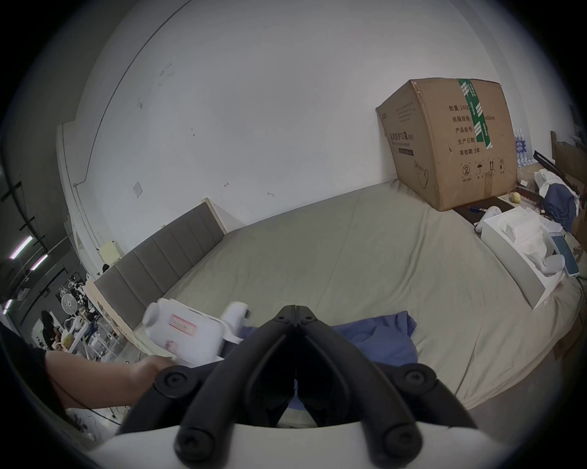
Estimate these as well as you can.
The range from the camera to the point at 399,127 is 0.645 meters.
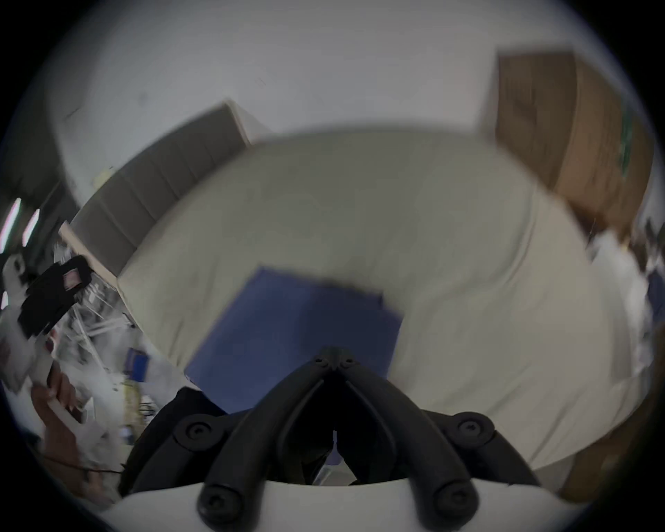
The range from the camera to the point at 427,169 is 0.358 meters.
